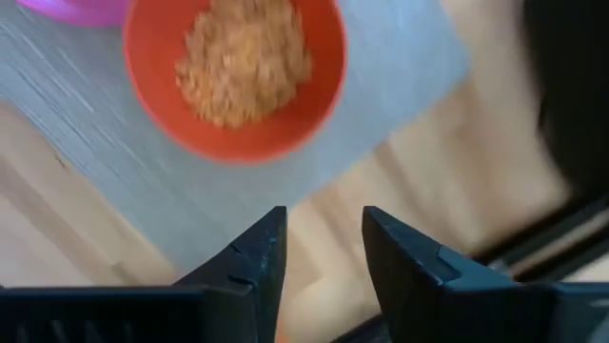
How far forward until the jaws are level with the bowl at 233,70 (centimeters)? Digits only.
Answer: 16.8
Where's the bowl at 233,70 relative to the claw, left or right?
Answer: left
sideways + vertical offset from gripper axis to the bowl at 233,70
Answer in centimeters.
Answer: 6.7 left, then 4.3 up
